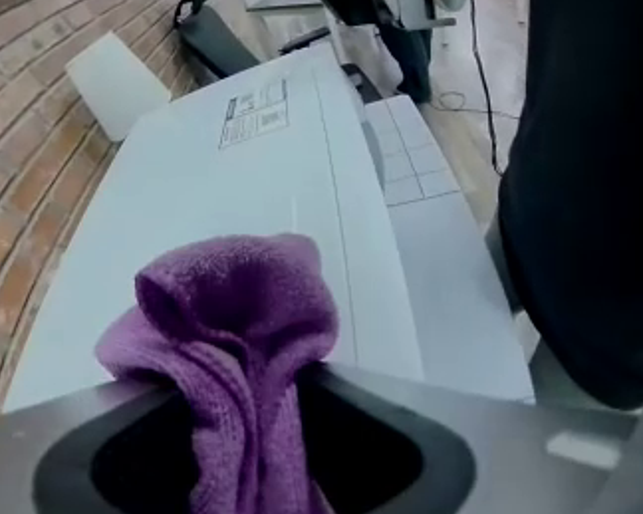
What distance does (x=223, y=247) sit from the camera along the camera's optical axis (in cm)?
9.2

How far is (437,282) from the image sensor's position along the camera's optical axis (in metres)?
0.42

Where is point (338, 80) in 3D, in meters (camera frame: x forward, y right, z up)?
(0.254, 0.022, 0.162)

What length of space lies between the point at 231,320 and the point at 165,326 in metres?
0.02

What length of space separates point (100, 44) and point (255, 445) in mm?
593

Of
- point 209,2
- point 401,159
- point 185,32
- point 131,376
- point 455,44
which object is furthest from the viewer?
point 455,44

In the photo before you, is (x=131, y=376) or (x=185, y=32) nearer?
(x=131, y=376)

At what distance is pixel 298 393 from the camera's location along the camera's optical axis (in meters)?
0.10

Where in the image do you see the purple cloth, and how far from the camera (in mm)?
(241,387), 90 mm

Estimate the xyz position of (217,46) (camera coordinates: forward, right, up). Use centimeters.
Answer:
(87.2, -34.1, 75.9)

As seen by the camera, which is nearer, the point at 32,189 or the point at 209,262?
the point at 209,262

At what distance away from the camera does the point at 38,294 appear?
1.072 feet

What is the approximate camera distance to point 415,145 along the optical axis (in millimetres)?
538

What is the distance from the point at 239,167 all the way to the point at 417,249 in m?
0.31

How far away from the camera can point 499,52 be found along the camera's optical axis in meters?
1.87

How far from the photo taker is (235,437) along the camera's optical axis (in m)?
0.09

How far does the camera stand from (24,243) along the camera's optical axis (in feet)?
1.01

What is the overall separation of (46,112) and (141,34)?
50.3cm
